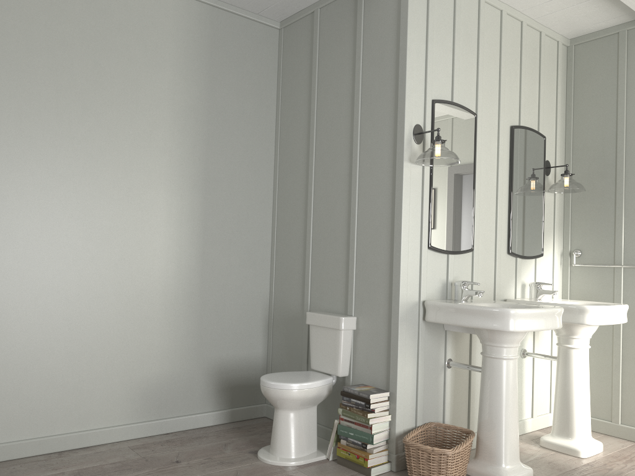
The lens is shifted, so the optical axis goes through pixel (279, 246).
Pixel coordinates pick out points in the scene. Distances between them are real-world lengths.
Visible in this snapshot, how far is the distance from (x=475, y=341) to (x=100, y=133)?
99.4 inches

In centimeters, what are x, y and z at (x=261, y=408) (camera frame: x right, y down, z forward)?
(-12, 112, 378)

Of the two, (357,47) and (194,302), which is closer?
(357,47)

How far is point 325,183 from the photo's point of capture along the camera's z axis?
3432mm

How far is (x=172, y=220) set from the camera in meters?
3.40

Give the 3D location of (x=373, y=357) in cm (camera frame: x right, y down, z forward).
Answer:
(52, 62, 305)

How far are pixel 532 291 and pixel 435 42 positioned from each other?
171cm

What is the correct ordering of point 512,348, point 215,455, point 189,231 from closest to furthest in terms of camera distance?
point 512,348, point 215,455, point 189,231

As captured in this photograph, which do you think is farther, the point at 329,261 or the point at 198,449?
the point at 329,261

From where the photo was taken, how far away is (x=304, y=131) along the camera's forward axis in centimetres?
363

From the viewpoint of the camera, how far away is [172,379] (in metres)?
3.40

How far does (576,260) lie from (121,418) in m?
3.25

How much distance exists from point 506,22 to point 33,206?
308cm

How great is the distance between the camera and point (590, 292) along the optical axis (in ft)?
12.5

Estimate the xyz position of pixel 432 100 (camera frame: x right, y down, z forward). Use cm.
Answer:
(86, -81, 305)

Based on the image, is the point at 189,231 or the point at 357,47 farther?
the point at 189,231

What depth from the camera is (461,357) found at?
10.6 feet

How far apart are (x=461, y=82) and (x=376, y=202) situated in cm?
92

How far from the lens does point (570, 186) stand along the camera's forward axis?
3622mm

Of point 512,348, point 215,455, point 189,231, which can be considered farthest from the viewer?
point 189,231

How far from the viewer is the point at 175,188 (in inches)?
134

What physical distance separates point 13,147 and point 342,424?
89.5 inches

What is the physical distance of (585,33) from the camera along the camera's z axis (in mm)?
3898
